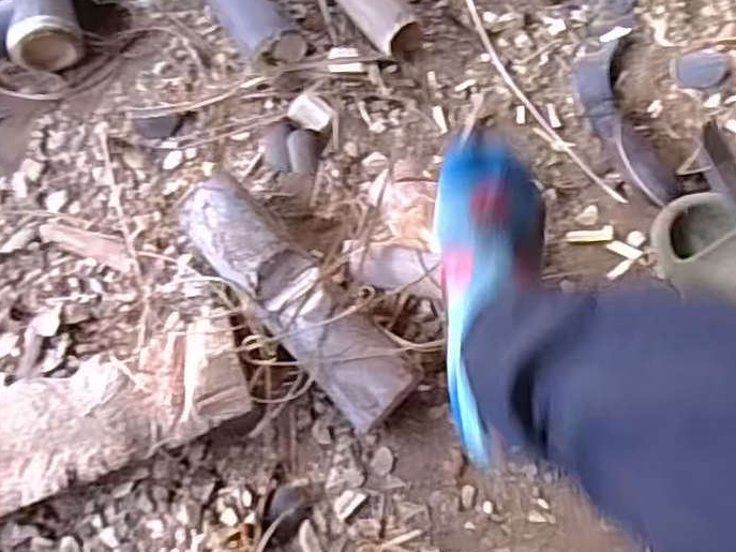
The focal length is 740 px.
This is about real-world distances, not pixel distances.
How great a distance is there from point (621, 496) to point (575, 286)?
342 millimetres

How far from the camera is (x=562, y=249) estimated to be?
73.1 cm

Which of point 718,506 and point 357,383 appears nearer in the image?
point 718,506

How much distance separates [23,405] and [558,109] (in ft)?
1.941

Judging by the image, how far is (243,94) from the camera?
2.621 feet

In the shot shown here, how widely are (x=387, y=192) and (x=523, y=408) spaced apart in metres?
0.291

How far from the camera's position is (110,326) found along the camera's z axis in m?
0.736

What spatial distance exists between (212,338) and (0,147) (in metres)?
0.359

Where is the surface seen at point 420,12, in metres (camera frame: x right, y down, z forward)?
(0.062, -0.311, 0.826)

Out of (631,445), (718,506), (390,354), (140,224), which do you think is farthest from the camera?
(140,224)

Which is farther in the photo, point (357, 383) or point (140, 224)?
point (140, 224)

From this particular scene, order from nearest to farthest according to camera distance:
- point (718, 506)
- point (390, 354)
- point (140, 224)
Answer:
point (718, 506)
point (390, 354)
point (140, 224)

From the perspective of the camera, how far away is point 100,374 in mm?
674

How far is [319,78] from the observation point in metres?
0.789

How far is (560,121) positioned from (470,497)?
1.281ft

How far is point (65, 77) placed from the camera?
0.835 metres

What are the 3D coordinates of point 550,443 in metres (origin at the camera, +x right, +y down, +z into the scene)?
(0.112, 0.099, 0.465)

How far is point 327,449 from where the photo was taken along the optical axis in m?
0.683

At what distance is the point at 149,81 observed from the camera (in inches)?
32.35

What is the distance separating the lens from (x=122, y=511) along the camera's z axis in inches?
26.76

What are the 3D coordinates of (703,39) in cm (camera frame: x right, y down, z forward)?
(37.4, -26.5, 77.8)

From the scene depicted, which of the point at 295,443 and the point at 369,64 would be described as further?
the point at 369,64

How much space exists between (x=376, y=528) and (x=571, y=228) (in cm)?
33.4
